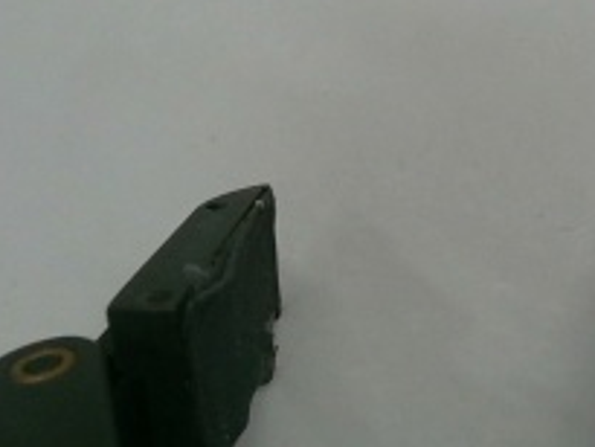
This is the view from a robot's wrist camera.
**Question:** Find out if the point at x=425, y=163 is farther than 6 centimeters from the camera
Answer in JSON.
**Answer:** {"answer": true}

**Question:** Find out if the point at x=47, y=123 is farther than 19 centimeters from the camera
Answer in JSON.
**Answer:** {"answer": false}

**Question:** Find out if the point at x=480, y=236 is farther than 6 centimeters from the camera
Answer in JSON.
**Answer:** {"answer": true}

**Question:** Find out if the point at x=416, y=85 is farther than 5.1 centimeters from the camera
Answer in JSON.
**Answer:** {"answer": true}

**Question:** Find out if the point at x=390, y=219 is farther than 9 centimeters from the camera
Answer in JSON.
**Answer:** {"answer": true}

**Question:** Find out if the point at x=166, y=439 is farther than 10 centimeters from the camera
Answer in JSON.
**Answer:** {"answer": false}

